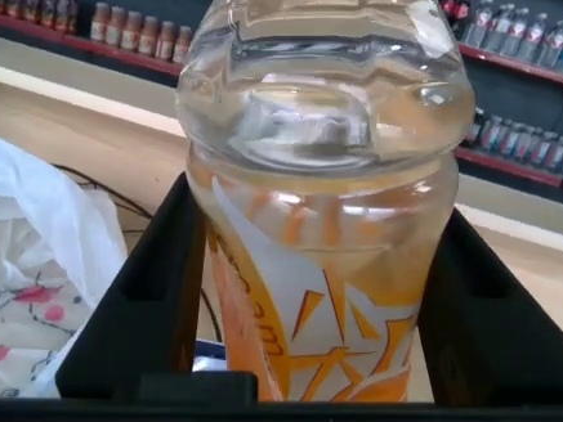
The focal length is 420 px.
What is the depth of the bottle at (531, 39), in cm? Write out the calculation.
Physical size ≈ 19.1 cm
Endpoints: (523, 61), (542, 13)
Apparent size = √((542 − 523)² + (61 − 13)²) = 52 px
Depth = focal length × physical size ÷ apparent size = 420 × 19.1 ÷ 52 = 154.3 cm
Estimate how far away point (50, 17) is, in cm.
168.3
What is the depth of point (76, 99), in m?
0.484
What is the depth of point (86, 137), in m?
0.617
